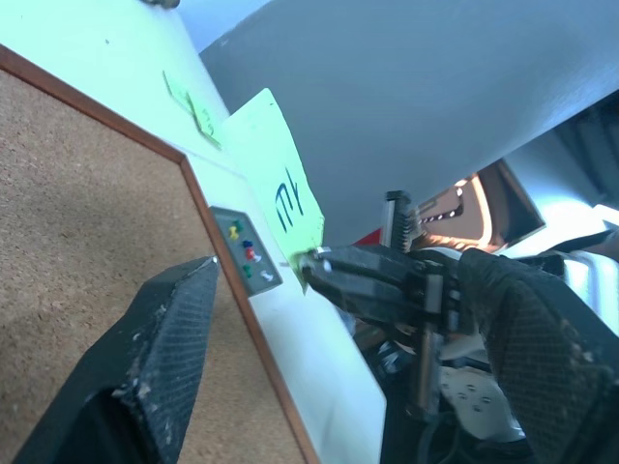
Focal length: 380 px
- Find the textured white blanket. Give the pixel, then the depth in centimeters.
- no textured white blanket in view
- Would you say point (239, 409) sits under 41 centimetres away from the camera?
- yes
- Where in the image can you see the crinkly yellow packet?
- no crinkly yellow packet visible
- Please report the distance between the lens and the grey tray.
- 39 centimetres
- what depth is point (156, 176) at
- 28 centimetres
